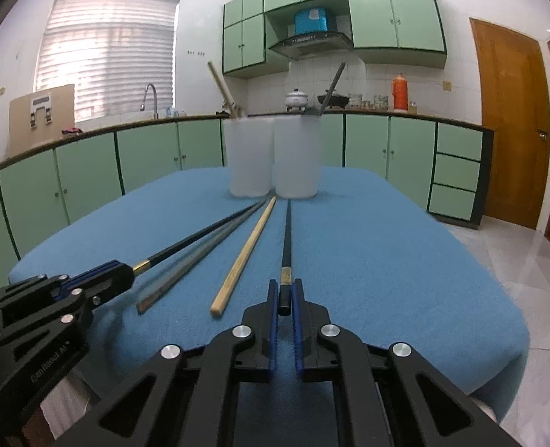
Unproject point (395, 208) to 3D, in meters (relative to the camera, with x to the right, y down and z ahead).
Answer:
(0.170, -0.022, 0.295)

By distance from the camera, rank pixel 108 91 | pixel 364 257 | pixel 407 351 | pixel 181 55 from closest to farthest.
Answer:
1. pixel 407 351
2. pixel 364 257
3. pixel 108 91
4. pixel 181 55

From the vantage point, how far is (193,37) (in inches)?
71.46

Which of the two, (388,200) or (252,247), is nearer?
(252,247)

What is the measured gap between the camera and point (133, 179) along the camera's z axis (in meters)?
1.339

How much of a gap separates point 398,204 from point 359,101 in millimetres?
1717

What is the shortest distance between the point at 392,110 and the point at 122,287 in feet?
6.960

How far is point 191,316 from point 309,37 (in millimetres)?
2301

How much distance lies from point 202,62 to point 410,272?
2777mm

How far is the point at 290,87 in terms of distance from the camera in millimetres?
2368

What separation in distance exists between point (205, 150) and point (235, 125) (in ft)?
5.287

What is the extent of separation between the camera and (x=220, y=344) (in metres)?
0.071

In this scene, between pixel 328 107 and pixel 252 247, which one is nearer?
pixel 252 247

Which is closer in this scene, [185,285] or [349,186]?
[185,285]

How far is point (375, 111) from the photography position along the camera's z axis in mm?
1491

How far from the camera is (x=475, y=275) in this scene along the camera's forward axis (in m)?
0.139

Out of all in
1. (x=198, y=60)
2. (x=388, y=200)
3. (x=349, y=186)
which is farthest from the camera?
(x=198, y=60)

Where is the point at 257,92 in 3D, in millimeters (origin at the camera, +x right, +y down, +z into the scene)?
(-236, -1684, 2636)

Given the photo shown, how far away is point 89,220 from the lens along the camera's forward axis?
1.034ft

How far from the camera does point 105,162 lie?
1.141m

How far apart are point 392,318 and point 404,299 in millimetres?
22

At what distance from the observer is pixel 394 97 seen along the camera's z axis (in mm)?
1427

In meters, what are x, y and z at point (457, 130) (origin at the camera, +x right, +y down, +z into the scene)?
(1.279, -0.672, 1.161)
